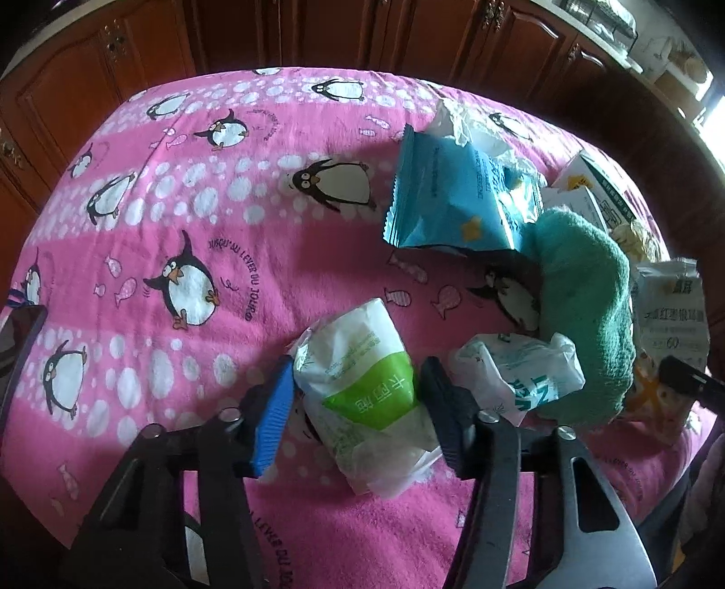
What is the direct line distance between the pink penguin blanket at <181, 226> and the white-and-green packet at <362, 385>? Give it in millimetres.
148 mm

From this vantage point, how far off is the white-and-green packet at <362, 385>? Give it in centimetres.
10.1 cm

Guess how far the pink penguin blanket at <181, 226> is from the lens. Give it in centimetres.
15.0 cm

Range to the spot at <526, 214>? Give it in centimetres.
15.0 cm

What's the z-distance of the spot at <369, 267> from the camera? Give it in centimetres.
15.2 cm

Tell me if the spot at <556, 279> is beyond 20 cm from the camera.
no

